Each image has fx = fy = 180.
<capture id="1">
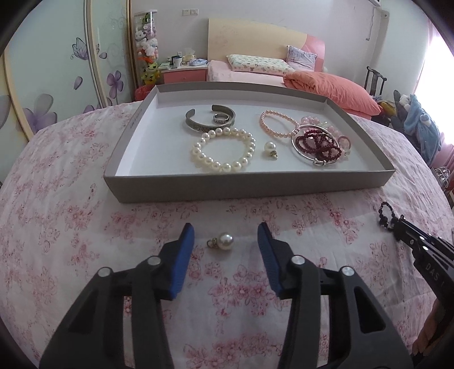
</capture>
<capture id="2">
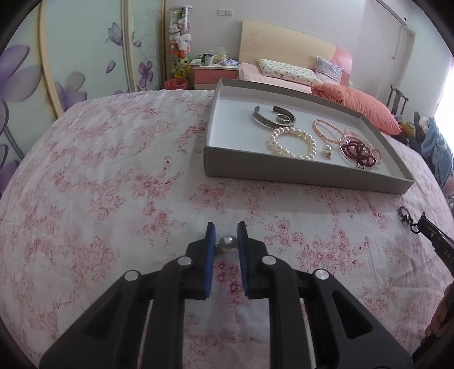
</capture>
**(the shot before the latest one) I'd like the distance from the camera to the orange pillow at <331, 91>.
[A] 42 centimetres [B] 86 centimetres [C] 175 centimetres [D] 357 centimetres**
[B] 86 centimetres

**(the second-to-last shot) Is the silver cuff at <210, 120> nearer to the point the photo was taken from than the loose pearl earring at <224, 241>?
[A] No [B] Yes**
[A] No

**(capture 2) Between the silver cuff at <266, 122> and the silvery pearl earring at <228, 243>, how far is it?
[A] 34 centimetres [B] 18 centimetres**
[B] 18 centimetres

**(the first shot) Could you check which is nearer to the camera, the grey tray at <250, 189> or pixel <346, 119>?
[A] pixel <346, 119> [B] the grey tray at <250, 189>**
[B] the grey tray at <250, 189>

